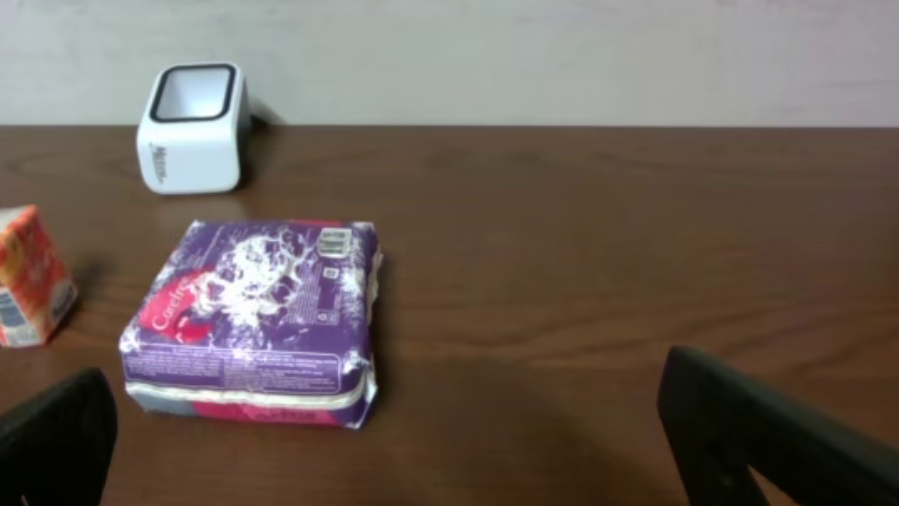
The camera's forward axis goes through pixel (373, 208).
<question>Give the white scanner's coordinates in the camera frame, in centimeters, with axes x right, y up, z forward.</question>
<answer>(-15.3, 7.5, 46.5)</answer>
